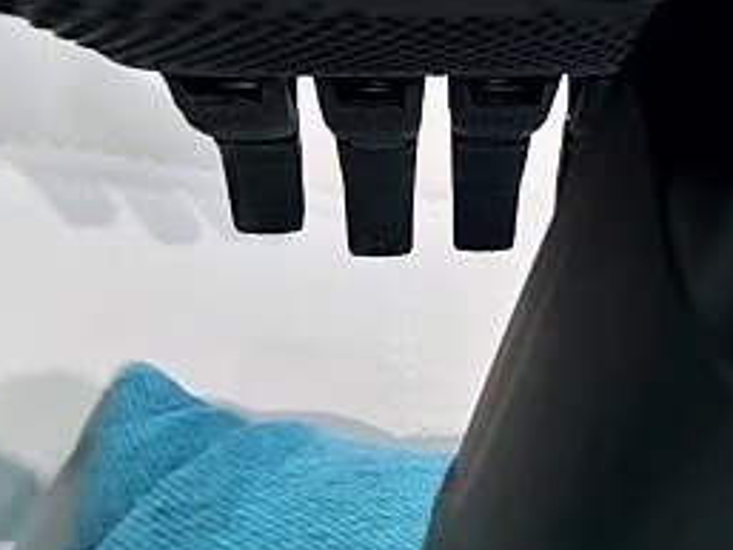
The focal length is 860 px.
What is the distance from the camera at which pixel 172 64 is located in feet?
0.31

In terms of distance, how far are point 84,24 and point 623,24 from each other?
0.164ft

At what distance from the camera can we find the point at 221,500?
204 millimetres

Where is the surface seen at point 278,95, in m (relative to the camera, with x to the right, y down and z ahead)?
(-0.012, -0.025, 0.119)

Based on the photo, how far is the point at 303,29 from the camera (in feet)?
0.26

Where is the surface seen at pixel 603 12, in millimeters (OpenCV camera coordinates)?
(20, -23, 71)

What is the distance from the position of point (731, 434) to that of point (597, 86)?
0.209ft

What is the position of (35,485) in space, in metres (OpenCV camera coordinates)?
(-0.088, 0.055, 0.256)

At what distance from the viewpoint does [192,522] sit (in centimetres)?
20.3

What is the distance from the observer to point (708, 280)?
57mm

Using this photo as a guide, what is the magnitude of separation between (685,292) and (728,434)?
0.40 inches

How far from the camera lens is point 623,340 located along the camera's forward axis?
0.06m

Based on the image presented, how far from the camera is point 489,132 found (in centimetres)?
13.6

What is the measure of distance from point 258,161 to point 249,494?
0.09 metres

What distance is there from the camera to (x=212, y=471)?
0.21 metres

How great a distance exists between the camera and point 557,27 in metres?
0.08
